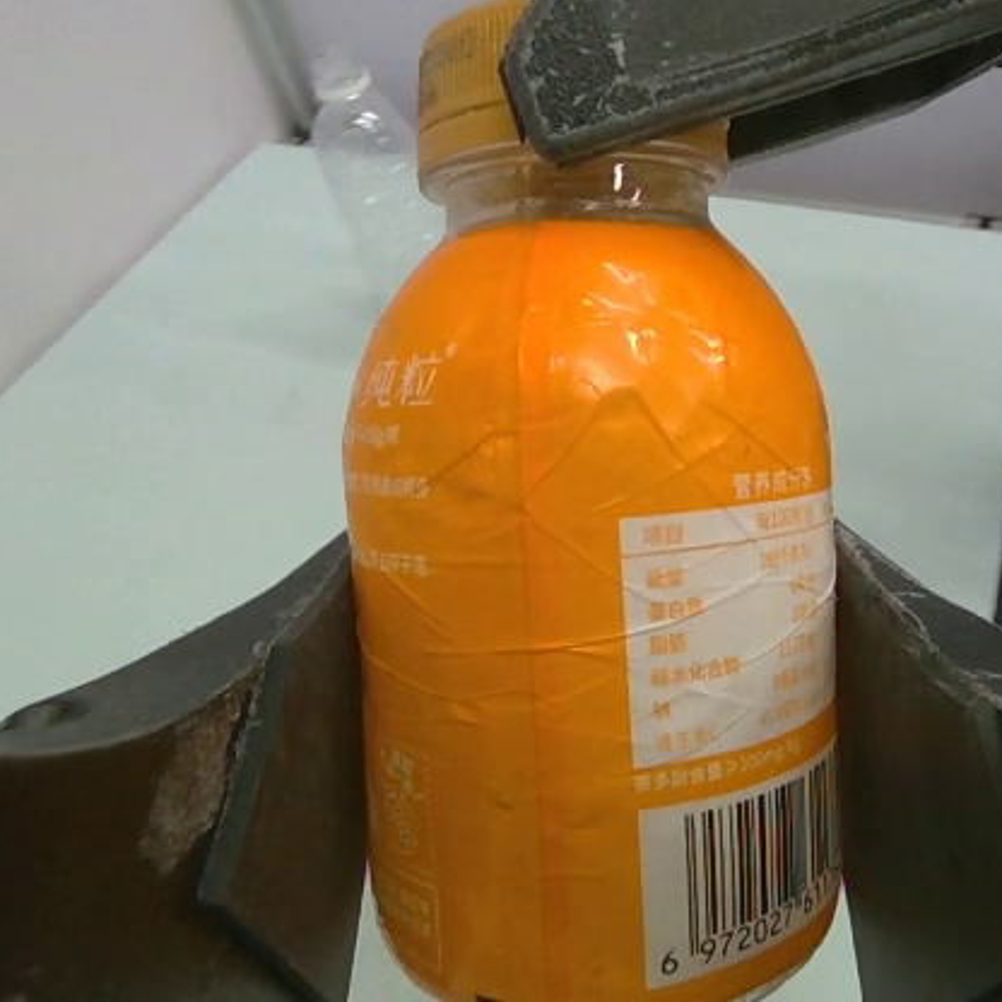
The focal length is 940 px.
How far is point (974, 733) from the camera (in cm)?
8.1
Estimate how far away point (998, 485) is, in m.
0.534
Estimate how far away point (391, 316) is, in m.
0.113
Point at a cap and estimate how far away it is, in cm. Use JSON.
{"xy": [463, 104], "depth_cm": 10.8}
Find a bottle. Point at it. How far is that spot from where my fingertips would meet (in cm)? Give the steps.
Where the fingertips would meet: pixel (608, 543), depth: about 14.9 cm
Bottle: pixel (588, 446), depth: about 9.6 cm
Ahead = object depth - fingertip depth = 9.6 - 14.9 = -5.3 cm
Right of the fingertips: about -0.1 cm
Down from the fingertips: about -1.6 cm
Total distance = sqrt(ahead^2 + right^2 + down^2) = sqrt((-5.3)^2 + (-0.1)^2 + (-1.6)^2) = 5.5 cm
